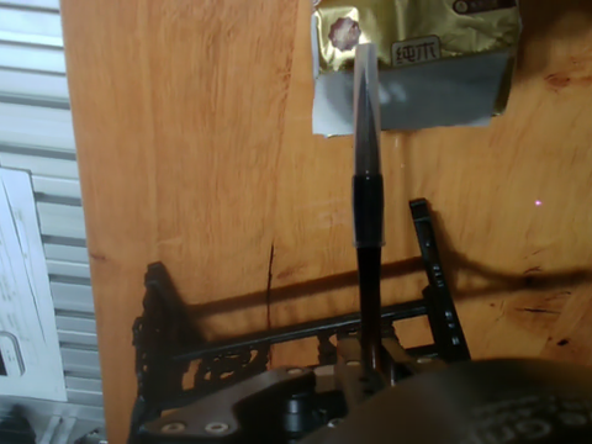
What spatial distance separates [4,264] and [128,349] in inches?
5.85

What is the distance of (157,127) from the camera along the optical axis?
437mm

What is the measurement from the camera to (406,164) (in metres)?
0.451

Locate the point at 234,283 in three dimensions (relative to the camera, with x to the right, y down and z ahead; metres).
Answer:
(-0.058, 0.058, 0.523)

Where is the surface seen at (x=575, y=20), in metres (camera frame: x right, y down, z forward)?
(0.189, -0.137, 0.388)

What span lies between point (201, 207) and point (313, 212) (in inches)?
3.81

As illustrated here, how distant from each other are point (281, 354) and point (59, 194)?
0.261 metres

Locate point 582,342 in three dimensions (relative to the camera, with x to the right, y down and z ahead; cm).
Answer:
(27.6, 11.6, 55.1)

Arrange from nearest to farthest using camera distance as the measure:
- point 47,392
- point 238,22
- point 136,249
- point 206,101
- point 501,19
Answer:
point 501,19 → point 238,22 → point 206,101 → point 136,249 → point 47,392

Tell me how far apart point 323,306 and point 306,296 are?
0.021m

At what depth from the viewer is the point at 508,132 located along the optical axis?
0.434 meters

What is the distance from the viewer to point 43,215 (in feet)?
1.605

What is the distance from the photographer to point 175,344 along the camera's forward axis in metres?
0.501

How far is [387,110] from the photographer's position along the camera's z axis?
14.44 inches

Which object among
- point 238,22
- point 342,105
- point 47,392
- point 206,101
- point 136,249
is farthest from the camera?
point 47,392

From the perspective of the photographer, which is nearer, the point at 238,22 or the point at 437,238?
the point at 238,22

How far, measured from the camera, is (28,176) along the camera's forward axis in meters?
0.467

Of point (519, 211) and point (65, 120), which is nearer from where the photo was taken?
point (65, 120)

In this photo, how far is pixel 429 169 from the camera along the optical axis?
0.453 metres

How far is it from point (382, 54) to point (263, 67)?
10.1 centimetres

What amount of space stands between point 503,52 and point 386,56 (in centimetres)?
6.8

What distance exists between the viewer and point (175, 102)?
0.426 meters
